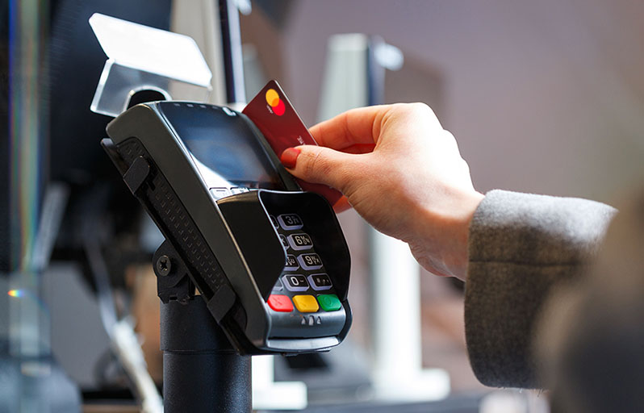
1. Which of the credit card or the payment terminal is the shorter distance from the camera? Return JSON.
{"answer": "payment terminal"}
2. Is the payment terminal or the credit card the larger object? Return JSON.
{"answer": "payment terminal"}
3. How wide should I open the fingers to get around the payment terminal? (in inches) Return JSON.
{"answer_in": 4}
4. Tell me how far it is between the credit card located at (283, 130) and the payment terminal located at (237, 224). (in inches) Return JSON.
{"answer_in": 4}
